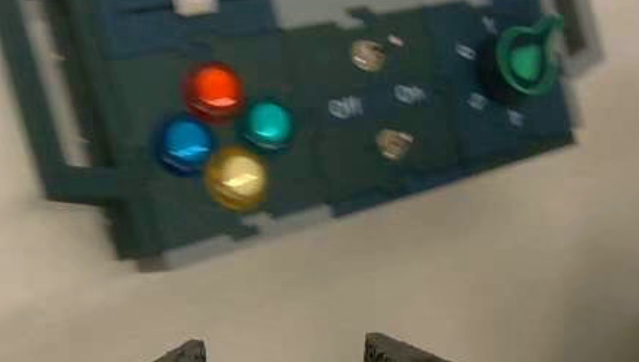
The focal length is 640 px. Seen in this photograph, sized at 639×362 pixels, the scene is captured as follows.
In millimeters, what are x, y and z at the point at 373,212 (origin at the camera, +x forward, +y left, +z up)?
(477, -38, -24)

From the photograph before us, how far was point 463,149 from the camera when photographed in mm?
417

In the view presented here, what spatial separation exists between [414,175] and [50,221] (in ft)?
0.720

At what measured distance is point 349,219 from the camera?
466 mm

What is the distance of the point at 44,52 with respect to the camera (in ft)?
1.068

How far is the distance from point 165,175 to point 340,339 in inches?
7.76

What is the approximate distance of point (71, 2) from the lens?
0.310m

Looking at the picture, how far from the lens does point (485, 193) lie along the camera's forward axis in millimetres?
530

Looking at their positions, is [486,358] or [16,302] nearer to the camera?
[16,302]

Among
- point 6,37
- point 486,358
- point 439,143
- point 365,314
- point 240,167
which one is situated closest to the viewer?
point 6,37

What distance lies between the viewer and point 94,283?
372mm

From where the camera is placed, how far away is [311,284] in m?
0.445

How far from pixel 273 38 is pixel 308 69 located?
0.026m

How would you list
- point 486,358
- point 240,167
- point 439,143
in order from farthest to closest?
point 486,358 > point 439,143 > point 240,167

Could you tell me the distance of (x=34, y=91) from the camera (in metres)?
0.295

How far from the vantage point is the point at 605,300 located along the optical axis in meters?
0.580

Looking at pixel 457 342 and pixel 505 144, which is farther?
pixel 457 342

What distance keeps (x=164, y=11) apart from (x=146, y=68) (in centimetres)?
3.3

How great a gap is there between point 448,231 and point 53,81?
12.21 inches

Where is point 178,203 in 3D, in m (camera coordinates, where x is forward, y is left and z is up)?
(0.322, 0.072, -0.012)

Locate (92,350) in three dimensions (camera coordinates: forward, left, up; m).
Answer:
(0.366, 0.138, -0.103)

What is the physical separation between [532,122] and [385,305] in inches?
6.31

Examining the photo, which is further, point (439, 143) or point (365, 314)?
point (365, 314)
